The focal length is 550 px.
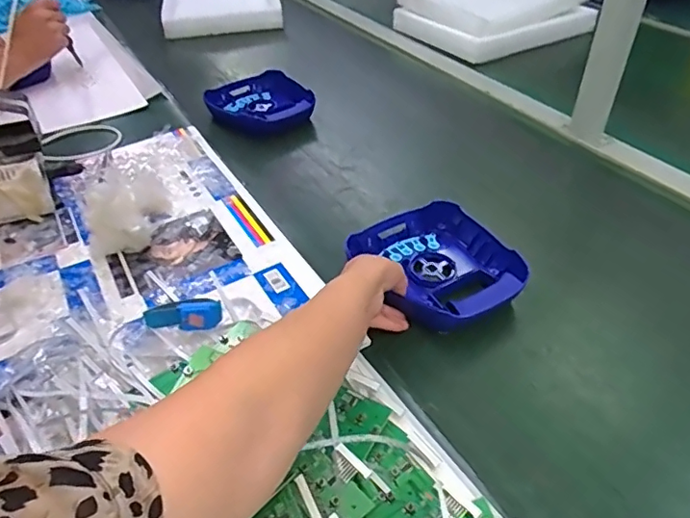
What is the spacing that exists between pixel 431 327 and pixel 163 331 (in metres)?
0.286

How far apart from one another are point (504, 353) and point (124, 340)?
40.2cm

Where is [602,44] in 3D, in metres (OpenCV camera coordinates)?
(0.373, -0.310, 0.804)

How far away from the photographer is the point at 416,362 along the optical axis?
585 mm

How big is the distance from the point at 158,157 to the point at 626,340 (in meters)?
0.790

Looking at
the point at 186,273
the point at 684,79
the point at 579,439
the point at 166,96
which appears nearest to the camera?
the point at 579,439

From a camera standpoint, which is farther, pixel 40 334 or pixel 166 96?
pixel 166 96

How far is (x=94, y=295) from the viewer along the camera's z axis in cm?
63.8

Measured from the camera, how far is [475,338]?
595mm

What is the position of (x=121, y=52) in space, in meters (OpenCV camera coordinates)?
(-0.473, -0.437, 1.149)

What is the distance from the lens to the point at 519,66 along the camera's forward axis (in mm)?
1211

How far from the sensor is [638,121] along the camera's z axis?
1365 millimetres

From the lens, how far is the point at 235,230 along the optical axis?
2.354ft

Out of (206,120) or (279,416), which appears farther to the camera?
(206,120)

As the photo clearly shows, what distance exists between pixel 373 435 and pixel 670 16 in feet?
4.879

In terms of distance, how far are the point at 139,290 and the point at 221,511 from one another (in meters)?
0.427

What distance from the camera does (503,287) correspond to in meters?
0.589

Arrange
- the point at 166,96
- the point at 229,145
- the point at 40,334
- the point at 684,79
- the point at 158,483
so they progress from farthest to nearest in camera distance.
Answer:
the point at 684,79 → the point at 166,96 → the point at 229,145 → the point at 40,334 → the point at 158,483

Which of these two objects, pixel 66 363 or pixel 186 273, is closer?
pixel 66 363

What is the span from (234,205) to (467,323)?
0.362 m

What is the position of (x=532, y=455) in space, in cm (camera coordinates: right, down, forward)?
(17.0, 17.8, 50.2)

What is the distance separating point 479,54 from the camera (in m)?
1.138

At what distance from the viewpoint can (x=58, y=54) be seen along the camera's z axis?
3.530 feet
